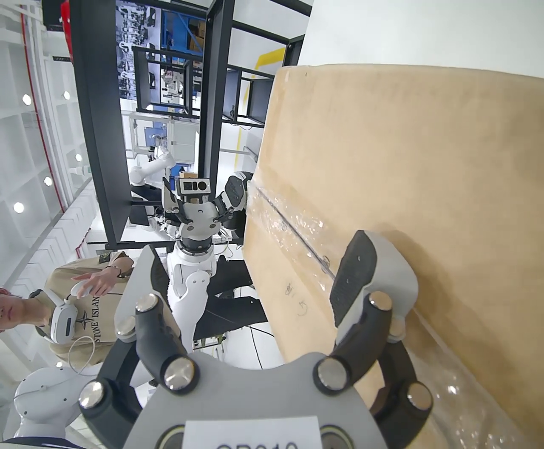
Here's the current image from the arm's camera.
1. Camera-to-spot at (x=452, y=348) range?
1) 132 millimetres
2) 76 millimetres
2)
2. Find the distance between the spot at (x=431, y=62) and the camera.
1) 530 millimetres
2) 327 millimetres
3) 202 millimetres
3)
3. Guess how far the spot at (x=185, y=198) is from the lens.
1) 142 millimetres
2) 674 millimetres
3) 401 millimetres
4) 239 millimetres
3)
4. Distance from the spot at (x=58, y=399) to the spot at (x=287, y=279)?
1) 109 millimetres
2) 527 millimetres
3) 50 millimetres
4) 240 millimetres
2)
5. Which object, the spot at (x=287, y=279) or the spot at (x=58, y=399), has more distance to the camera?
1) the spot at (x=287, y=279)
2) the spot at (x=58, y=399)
2)
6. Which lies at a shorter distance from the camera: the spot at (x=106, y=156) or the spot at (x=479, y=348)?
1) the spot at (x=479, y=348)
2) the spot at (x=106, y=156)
1)
